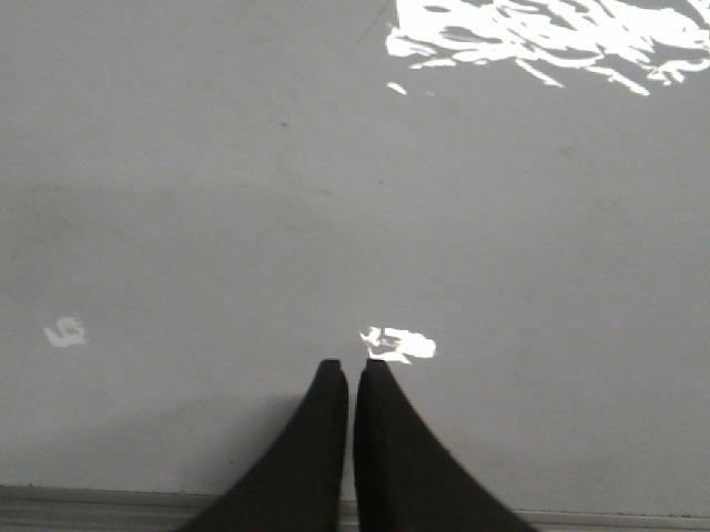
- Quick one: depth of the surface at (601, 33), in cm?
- 16.6 cm
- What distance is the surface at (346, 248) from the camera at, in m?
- 0.155 m
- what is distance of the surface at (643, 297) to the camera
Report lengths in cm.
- 15.6 cm
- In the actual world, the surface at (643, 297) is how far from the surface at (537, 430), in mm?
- 48 mm
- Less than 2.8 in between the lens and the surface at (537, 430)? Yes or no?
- No
